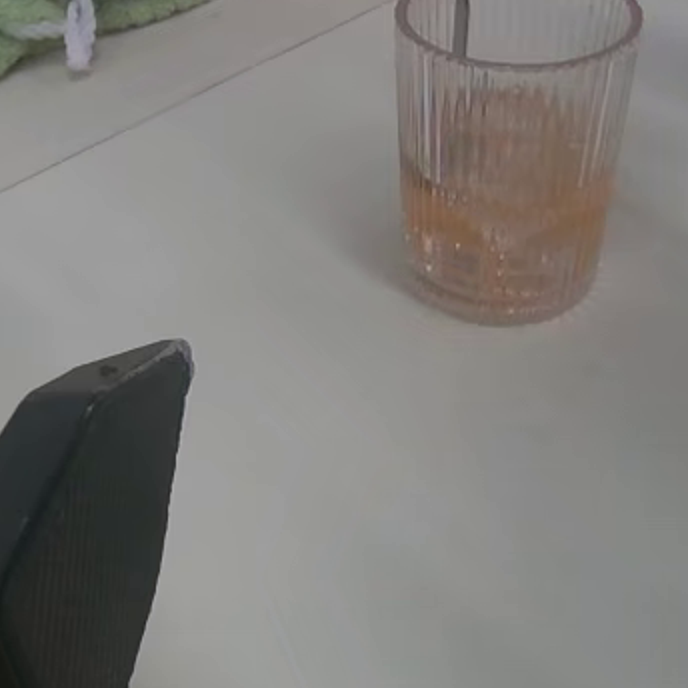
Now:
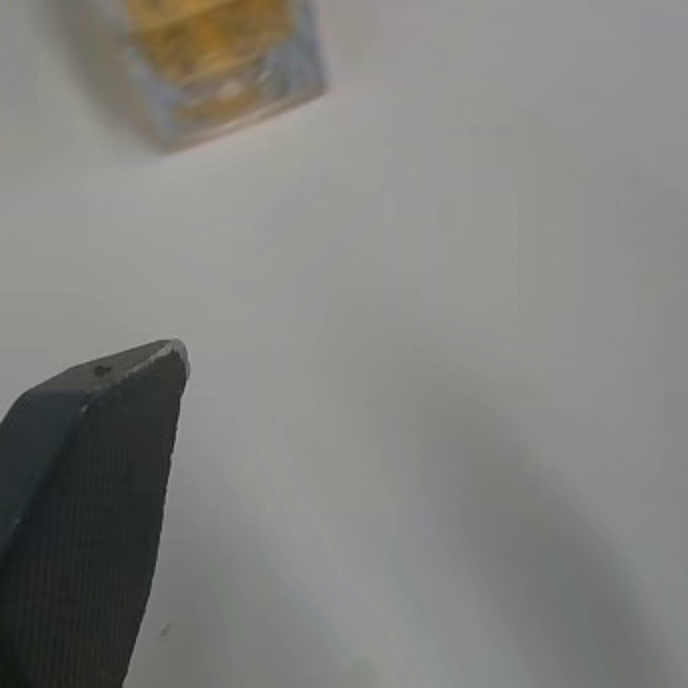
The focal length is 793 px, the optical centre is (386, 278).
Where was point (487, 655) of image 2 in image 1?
out of view
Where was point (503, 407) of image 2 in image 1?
out of view
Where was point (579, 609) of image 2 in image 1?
out of view
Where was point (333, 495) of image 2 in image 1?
out of view
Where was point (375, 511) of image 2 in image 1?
out of view
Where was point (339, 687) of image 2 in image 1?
out of view
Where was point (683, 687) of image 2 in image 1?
out of view
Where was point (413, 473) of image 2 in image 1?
out of view
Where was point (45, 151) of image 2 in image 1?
out of view
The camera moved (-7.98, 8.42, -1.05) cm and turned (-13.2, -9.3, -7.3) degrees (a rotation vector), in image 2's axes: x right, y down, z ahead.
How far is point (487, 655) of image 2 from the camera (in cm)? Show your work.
Match in image 1: out of view, so can't triangulate
Estimated depth ≈ 13.8 cm
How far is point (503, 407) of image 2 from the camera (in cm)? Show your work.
Match in image 1: out of view, so can't triangulate
Estimated depth ≈ 16.5 cm
